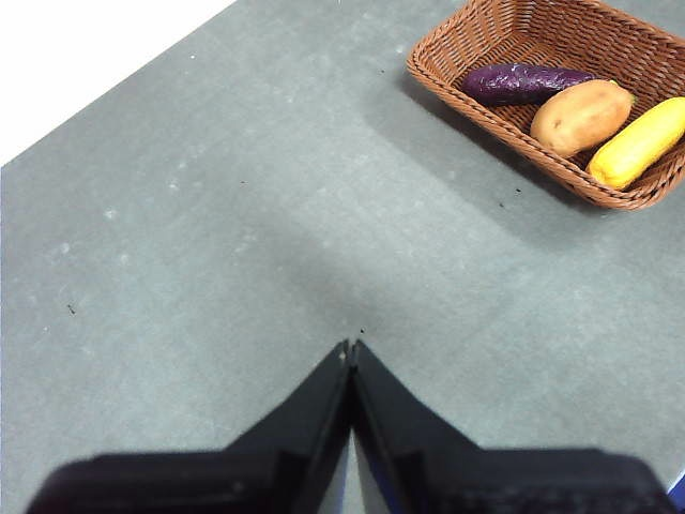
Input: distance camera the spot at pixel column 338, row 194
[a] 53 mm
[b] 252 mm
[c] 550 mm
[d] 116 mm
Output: c
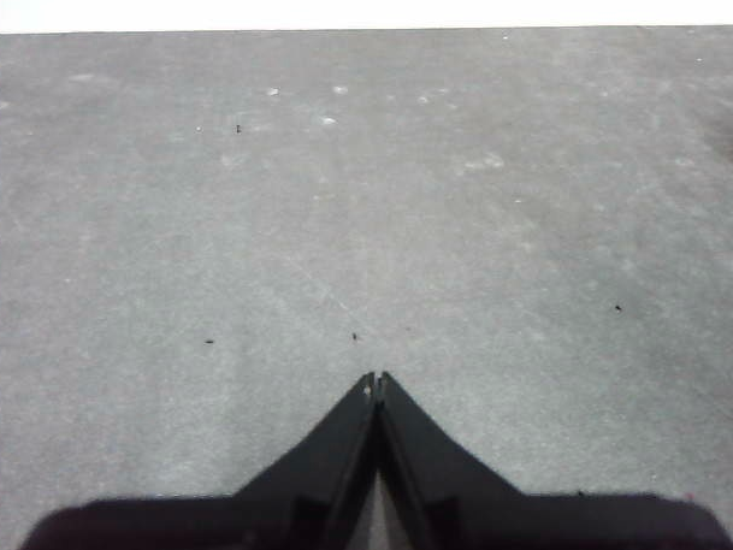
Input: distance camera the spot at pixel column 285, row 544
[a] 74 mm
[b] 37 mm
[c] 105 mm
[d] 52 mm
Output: d
